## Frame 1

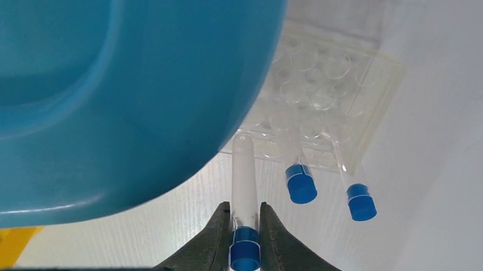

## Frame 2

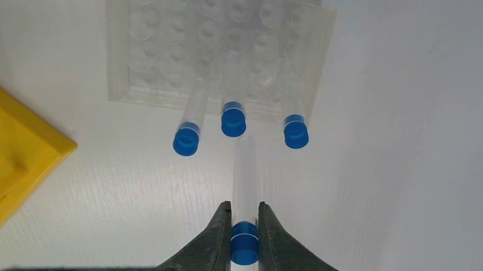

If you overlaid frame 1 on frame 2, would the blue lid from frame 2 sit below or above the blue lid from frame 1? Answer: above
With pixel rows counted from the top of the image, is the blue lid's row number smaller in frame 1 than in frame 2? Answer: no
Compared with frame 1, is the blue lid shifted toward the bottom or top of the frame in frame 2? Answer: top
